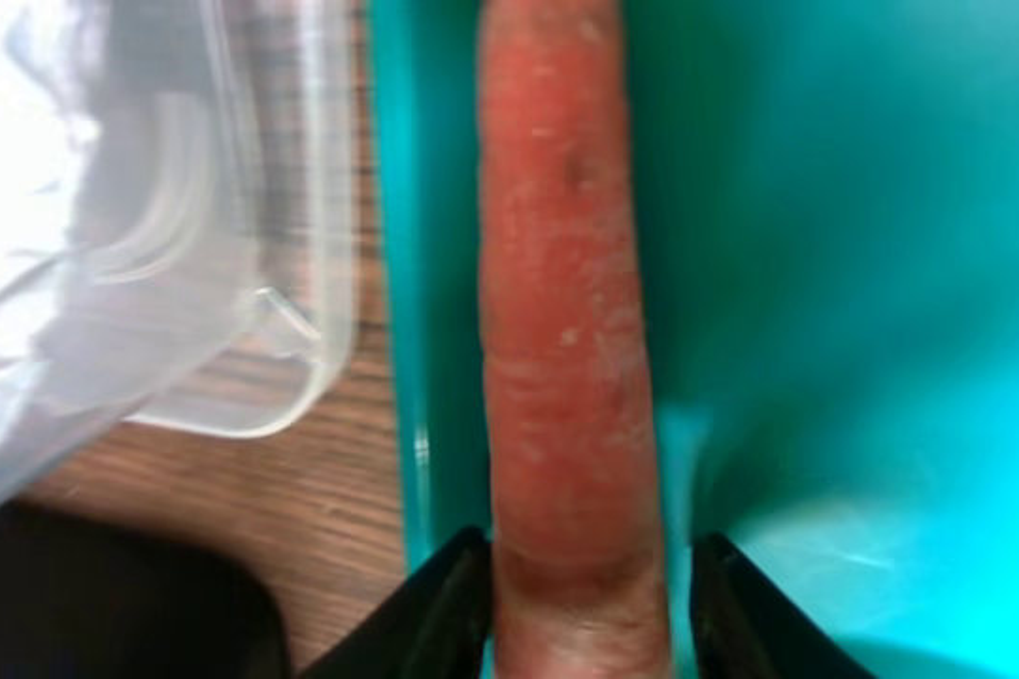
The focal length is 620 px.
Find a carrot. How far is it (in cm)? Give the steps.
Pixel: (578, 546)
Endpoints: (484, 342), (644, 335)
Span in the image = √((644 − 484)² + (342 − 335)²) = 160 px
Actual span ≈ 2.0 cm
Distance from the camera = focal length × actual span ÷ span in the image = 620 × 2.0 ÷ 160 = 7.8 cm
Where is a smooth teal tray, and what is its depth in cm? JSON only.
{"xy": [918, 157], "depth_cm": 7.0}
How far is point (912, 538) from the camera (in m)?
0.091
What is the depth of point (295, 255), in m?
0.095
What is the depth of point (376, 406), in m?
0.108
